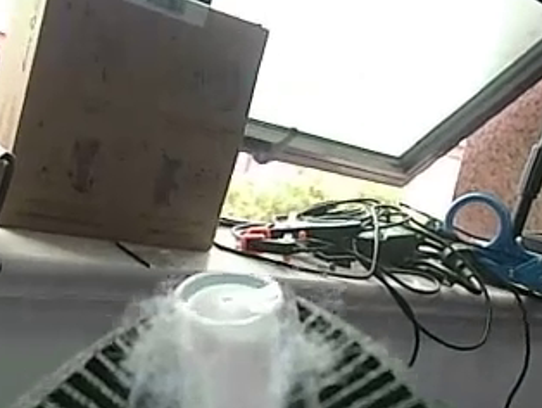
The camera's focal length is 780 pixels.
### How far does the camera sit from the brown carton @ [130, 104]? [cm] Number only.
57.4

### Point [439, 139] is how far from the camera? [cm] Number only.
162.7

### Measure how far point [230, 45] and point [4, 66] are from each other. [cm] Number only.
17.5

